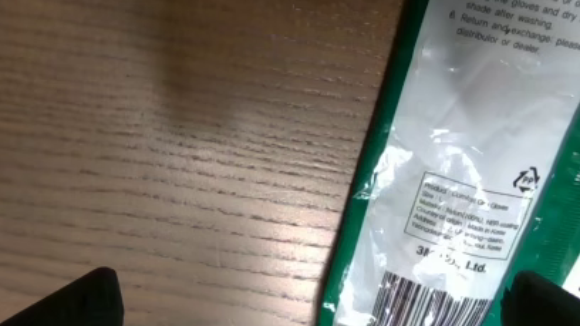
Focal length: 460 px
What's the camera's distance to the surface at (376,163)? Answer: 138 millimetres
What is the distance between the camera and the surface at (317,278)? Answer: 160 millimetres
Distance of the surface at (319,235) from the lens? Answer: 154 millimetres
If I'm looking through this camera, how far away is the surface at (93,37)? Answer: 130 millimetres
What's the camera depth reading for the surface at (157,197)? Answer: 150 millimetres
